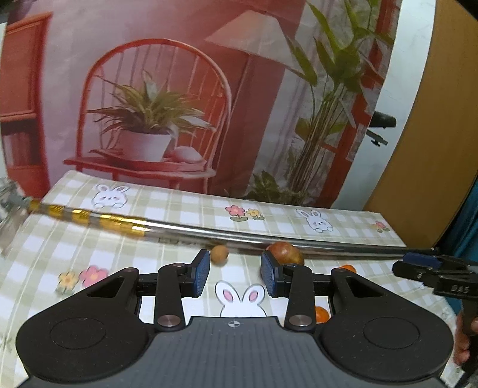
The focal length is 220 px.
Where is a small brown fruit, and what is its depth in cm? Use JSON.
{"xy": [219, 254], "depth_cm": 30.0}
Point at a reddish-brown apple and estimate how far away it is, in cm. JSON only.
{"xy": [284, 253], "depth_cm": 28.3}
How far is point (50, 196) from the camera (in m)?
0.303
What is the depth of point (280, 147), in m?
0.607
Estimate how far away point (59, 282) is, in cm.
19.6
